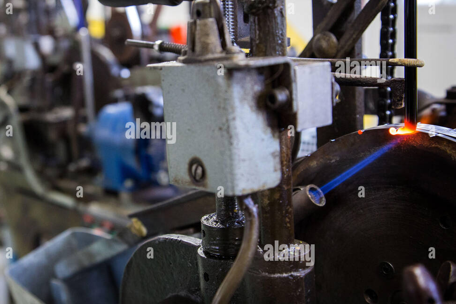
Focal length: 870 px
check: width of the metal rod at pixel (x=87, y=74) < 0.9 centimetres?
No
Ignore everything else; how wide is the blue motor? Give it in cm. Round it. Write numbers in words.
Twenty-two centimetres
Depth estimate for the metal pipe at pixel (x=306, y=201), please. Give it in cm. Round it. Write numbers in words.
One hundred centimetres
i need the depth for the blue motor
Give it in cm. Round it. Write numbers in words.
One hundred ninety-five centimetres
